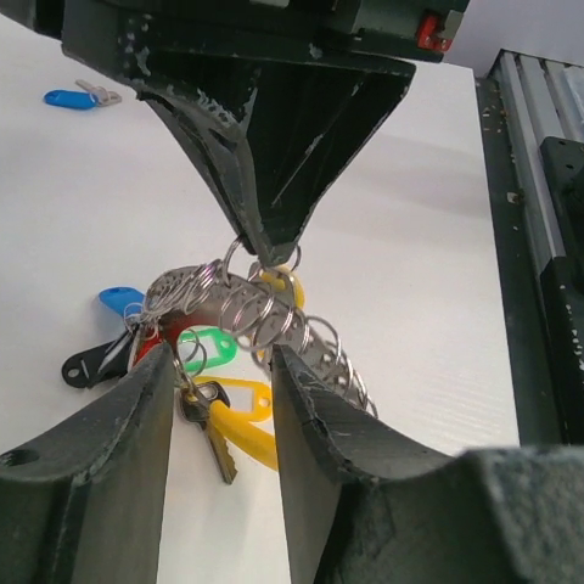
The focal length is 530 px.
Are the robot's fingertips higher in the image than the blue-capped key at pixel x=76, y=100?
no
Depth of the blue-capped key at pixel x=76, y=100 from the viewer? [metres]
0.450
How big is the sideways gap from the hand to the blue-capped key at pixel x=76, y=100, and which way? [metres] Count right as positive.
-0.128
